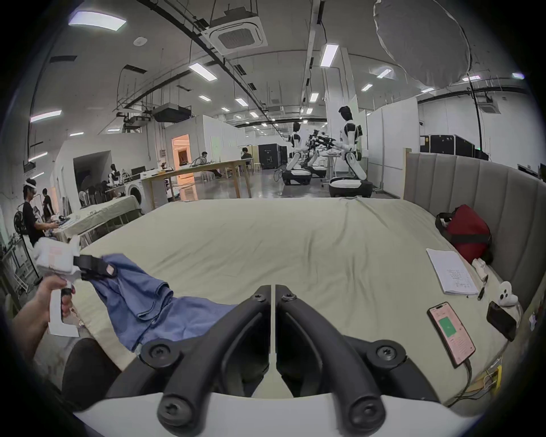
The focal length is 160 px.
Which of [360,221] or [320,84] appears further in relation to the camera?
[320,84]

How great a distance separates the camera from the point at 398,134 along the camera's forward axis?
1.961 metres

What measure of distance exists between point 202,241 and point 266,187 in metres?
3.438

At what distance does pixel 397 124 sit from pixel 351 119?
3.060ft

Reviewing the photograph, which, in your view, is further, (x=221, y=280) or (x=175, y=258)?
(x=175, y=258)

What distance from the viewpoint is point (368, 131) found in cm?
299.5

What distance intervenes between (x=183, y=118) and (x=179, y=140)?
3.759ft

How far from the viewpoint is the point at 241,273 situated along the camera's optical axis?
406mm

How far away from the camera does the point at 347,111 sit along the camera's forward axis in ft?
6.416

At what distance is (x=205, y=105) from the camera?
262.58 inches

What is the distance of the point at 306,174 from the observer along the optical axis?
11.948 feet

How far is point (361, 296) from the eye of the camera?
0.294m

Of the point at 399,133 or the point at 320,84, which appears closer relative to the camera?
the point at 399,133

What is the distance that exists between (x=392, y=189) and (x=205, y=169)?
3137mm

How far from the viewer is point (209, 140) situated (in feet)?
20.778

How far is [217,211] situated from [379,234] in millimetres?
852

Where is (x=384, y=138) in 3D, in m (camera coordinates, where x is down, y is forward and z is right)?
(-1.561, 2.381, 2.163)

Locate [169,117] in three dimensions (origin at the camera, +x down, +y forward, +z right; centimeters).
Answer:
(-427.8, 500.5, -436.6)

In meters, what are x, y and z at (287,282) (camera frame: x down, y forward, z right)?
(0.152, 0.364, 0.035)

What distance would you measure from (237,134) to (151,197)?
20.515 ft

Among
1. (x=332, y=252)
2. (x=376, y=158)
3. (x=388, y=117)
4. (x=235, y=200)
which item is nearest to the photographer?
(x=332, y=252)

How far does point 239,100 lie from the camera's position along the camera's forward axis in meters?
5.845

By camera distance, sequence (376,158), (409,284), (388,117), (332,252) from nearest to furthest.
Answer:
1. (409,284)
2. (332,252)
3. (388,117)
4. (376,158)
